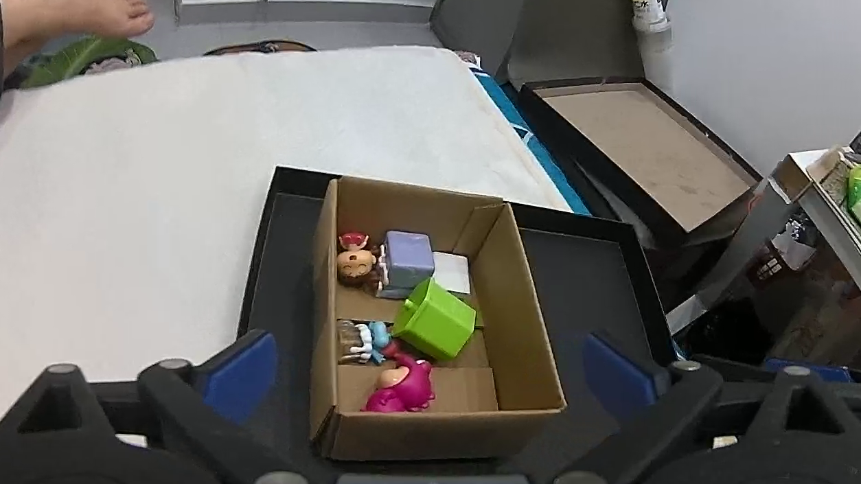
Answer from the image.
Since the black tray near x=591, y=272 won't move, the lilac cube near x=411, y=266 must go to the right in the image to meet it.
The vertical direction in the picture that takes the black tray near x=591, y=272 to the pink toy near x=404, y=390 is down.
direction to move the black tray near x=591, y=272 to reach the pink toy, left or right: left
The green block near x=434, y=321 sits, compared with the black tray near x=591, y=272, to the left in the photo.
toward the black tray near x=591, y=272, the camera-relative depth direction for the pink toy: farther
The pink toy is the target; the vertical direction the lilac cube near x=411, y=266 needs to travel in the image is down.
